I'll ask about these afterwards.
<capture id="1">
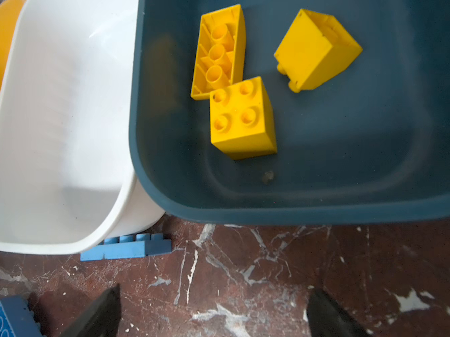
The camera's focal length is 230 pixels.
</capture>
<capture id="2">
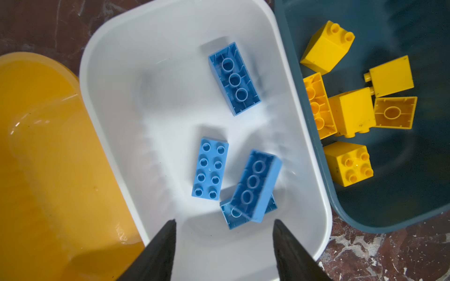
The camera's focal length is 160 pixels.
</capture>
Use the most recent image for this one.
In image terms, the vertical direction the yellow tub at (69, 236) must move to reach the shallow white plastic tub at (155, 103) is up.
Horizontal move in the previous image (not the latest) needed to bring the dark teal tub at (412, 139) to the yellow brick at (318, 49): left.
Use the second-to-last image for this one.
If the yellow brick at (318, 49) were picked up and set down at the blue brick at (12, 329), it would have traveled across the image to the left.
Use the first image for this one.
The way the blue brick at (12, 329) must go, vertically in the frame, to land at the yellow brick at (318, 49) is up.
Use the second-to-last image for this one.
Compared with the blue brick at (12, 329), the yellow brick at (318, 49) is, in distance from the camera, closer.
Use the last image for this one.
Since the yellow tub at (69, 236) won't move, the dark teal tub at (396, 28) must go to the left in the image to meet it.
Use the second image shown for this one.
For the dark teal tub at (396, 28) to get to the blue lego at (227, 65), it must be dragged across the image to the left.
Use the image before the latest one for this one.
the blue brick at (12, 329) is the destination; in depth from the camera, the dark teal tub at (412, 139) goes farther
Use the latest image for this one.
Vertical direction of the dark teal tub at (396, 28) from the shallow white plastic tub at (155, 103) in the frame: up
